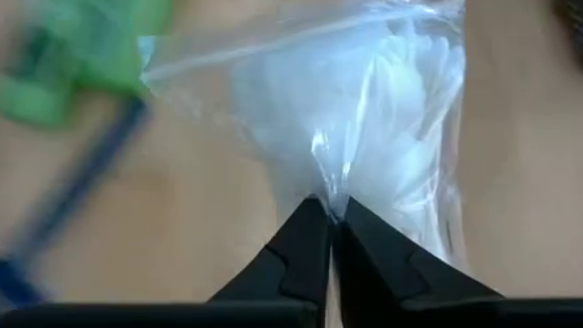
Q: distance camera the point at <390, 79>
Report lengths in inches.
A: 4.9 in
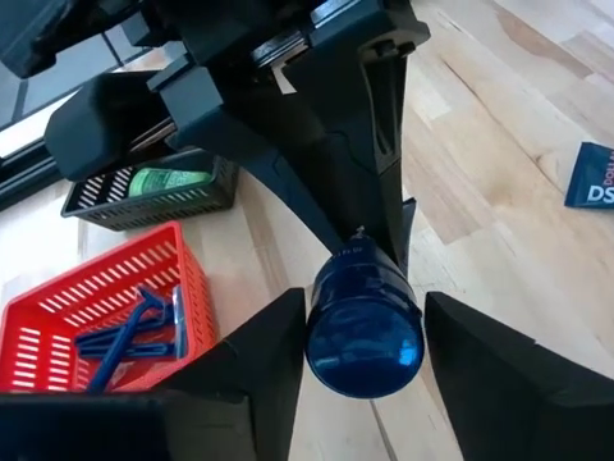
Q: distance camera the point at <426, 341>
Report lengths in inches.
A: 4.0 in
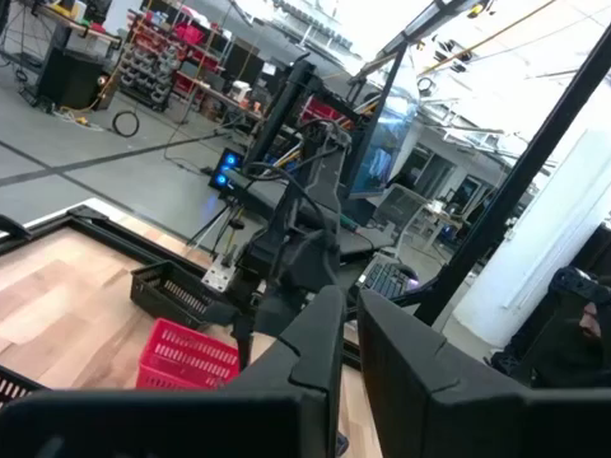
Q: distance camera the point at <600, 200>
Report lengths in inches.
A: 117.6 in
